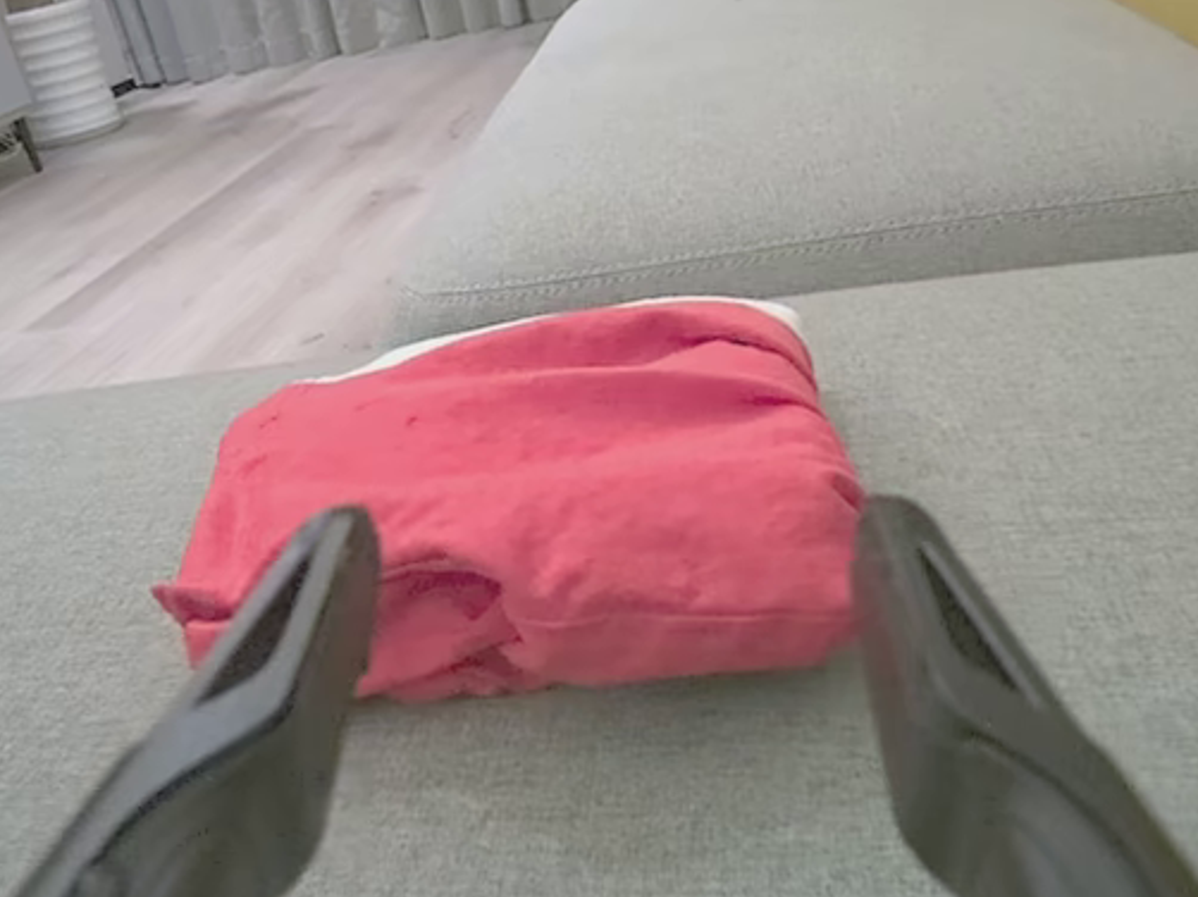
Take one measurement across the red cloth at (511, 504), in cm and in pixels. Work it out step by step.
Real size ≈ 15.8 cm
Edge pixels: (193, 535), (854, 472)
Size in pixels = sqrt((854 - 193)^2 + (535 - 472)^2) = 664 px
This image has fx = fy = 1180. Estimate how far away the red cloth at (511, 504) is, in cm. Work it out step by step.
Distance from the camera = focal length * real size / size in pixels = 1180 * 15.8 / 664 = 28.1 cm
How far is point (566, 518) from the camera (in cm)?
23.4
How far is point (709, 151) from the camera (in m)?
0.718
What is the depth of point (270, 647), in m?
0.092
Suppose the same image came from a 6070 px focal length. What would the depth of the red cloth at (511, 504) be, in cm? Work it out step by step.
Distance from the camera = focal length * real size / size in pixels = 6070 * 15.8 / 664 = 144.4 cm
